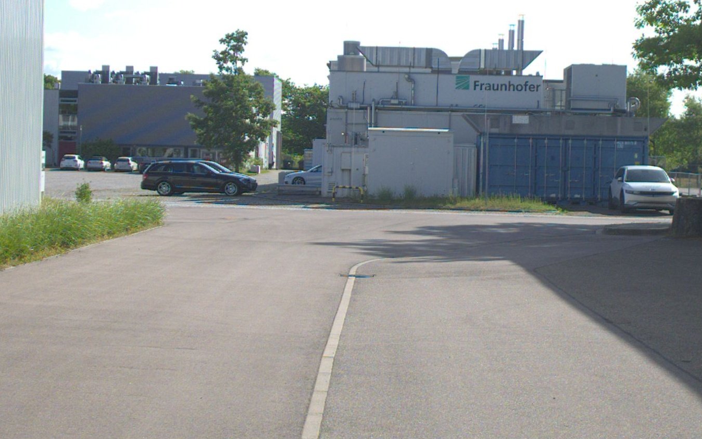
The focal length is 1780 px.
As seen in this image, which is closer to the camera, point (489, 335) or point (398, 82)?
point (489, 335)

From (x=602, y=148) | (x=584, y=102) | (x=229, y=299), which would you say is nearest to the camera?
(x=229, y=299)

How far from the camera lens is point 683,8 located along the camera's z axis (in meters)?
47.0

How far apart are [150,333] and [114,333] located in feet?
1.06

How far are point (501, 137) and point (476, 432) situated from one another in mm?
55421

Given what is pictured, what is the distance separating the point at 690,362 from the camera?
13454mm

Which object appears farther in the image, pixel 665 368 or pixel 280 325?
pixel 280 325

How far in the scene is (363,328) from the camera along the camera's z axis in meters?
16.8

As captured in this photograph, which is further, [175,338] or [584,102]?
[584,102]

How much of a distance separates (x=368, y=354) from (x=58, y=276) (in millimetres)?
8046

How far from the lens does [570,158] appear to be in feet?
214

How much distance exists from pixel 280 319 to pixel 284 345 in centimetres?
234

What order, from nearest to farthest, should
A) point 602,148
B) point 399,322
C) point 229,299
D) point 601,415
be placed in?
point 601,415 < point 399,322 < point 229,299 < point 602,148

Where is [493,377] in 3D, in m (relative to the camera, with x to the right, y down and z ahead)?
(1.01, 1.11, 12.67)

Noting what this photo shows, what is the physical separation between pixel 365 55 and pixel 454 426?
215 ft

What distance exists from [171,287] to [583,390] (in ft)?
31.5

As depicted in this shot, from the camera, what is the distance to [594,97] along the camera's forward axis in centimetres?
7089

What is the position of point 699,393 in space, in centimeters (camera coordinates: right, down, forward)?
(227, 113, 1163)

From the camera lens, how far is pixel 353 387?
40.2 ft

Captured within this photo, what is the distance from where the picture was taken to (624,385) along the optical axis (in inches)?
481

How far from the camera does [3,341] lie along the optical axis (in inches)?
551

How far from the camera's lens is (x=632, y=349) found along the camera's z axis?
47.6ft

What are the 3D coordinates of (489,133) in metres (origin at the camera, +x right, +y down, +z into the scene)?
(5.51, -3.43, 71.22)
